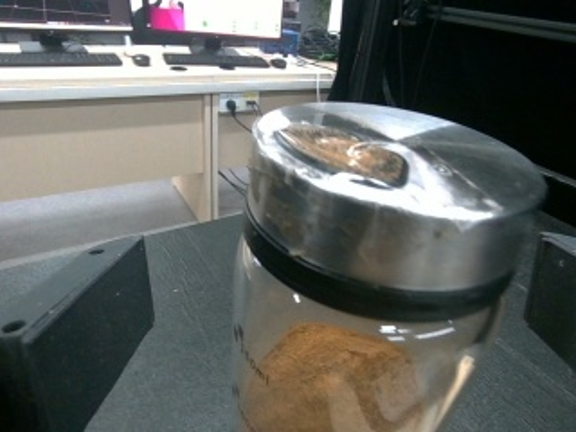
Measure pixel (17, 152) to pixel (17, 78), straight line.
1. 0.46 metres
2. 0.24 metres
2
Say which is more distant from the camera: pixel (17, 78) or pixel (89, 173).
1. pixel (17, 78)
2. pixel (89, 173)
2
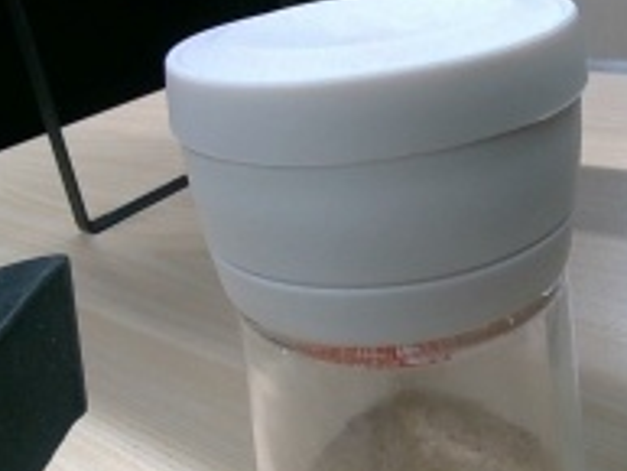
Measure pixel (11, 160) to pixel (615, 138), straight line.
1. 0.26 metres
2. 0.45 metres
2
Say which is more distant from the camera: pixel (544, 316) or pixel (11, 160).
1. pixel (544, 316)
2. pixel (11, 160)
2
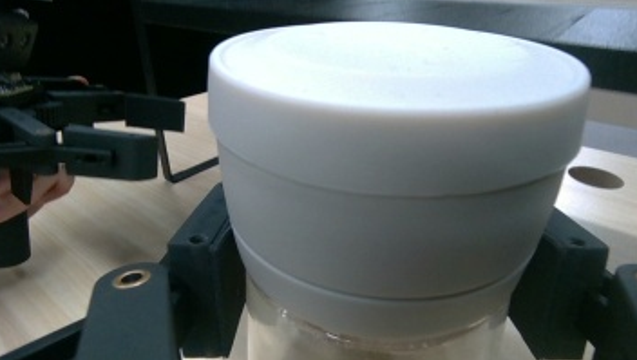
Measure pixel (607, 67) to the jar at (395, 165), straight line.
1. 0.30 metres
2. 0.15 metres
2
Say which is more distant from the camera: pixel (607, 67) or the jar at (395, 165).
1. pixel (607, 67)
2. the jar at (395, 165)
1
